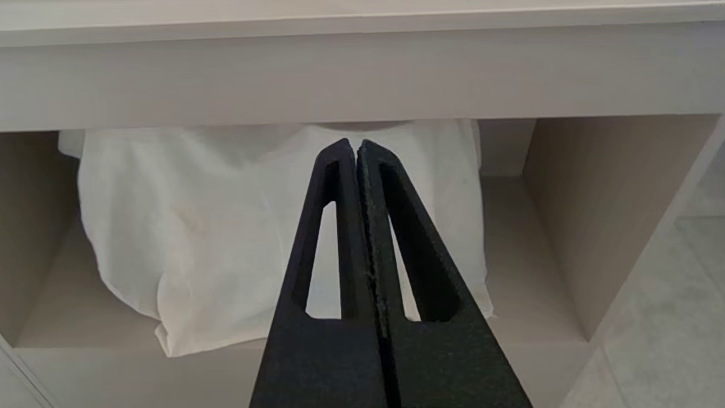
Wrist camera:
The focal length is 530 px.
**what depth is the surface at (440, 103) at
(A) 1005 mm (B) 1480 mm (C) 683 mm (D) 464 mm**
(D) 464 mm

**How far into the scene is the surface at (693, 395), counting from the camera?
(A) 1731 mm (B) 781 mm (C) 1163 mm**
(C) 1163 mm

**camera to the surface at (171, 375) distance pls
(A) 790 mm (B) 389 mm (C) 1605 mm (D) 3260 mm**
(A) 790 mm

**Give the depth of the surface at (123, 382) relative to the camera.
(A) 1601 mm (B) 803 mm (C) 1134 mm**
(B) 803 mm

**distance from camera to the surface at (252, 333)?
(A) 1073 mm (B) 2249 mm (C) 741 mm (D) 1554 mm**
(C) 741 mm

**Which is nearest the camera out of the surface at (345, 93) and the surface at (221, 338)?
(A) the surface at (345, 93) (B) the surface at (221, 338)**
(A) the surface at (345, 93)

